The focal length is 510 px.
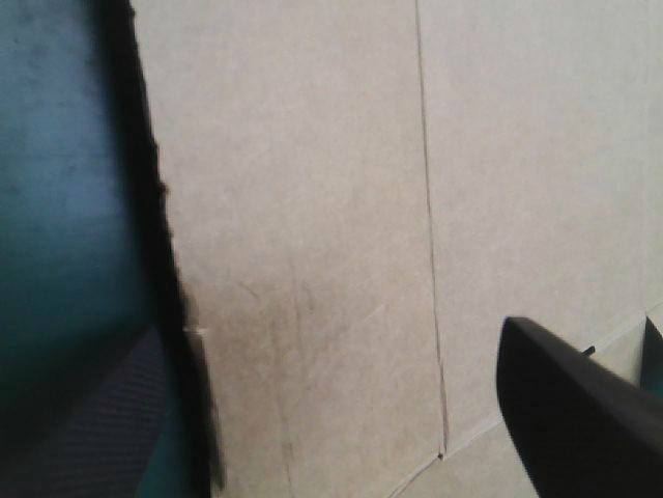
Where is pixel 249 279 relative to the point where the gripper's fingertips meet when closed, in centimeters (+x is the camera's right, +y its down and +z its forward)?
(-2.4, -1.5, 2.6)

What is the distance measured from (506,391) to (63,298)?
4.07 inches

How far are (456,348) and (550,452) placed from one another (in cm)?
11.7

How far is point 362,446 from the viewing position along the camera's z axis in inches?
7.18

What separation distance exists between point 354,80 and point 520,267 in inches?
4.83

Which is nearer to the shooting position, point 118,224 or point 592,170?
point 118,224

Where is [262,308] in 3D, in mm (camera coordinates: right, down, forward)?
(-19, 25, 150)

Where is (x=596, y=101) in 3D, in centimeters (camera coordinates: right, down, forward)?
(13.3, -6.1, 25.6)

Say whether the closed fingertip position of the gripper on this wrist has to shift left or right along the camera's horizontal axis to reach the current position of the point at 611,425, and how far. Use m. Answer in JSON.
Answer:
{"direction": "right", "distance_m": 0.040}

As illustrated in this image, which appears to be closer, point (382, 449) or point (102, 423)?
point (102, 423)

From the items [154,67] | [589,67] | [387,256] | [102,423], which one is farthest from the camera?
[589,67]

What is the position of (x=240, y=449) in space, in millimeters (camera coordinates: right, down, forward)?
(-25, 66, 150)

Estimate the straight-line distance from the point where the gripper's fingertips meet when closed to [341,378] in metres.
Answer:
0.057

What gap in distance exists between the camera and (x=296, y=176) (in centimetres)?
15.4

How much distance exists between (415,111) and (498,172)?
55mm

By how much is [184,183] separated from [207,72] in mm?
30

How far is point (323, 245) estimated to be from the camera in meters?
0.162

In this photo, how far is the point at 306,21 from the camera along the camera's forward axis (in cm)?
15.1

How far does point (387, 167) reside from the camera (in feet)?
0.578

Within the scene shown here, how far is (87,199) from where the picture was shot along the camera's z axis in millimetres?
124

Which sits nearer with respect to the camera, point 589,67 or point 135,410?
point 135,410

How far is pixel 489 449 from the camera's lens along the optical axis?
0.233 metres

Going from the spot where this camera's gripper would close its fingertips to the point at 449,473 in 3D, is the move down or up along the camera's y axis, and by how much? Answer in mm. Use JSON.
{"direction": "down", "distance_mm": 73}

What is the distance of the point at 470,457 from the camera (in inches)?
8.85

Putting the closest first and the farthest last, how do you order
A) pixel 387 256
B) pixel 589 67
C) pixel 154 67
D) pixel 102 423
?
pixel 102 423
pixel 154 67
pixel 387 256
pixel 589 67

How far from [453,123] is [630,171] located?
0.151 meters

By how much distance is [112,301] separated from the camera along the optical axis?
12.7 centimetres
